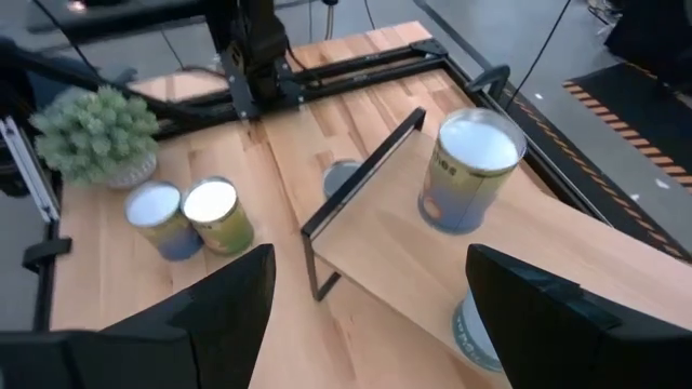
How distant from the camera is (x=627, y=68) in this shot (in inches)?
81.74

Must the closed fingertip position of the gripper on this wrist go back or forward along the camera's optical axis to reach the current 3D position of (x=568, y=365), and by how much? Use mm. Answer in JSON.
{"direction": "back", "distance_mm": 42}

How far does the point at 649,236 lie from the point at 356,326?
161.6 centimetres

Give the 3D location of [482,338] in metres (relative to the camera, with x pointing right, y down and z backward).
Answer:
(0.103, 0.105, -0.257)

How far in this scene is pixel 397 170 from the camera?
38.4 cm

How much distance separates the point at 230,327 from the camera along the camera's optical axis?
0.07m

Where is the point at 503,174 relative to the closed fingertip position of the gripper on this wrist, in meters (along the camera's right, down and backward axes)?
(0.114, -0.035, -0.162)

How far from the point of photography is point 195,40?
2.14 metres

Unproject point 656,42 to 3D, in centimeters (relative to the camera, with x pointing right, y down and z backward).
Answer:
(174.6, -85.6, -193.5)

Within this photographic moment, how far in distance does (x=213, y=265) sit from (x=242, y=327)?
0.43 meters

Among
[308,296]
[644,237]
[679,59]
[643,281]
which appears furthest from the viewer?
[679,59]

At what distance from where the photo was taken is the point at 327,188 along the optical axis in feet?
1.43

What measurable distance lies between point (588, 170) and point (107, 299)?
1.91m

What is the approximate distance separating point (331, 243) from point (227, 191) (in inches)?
6.75

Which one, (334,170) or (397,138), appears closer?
(397,138)

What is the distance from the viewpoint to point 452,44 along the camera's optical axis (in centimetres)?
227.1

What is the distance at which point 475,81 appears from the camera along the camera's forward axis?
0.66 m

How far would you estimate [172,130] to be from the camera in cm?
61.2

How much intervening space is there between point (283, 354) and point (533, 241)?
0.30m

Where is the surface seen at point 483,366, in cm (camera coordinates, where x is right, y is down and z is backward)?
(10.8, 13.1, -26.7)

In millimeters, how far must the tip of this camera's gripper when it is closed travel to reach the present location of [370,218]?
241

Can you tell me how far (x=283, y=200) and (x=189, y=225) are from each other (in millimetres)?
143

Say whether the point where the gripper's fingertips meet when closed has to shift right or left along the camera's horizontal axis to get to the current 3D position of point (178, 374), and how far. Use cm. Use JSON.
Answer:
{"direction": "left", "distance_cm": 3.6}

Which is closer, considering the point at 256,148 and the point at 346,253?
the point at 346,253

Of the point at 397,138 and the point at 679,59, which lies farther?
the point at 679,59

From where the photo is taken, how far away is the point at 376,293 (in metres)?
0.30

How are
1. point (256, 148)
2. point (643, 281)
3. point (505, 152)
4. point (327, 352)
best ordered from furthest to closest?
1. point (256, 148)
2. point (327, 352)
3. point (643, 281)
4. point (505, 152)
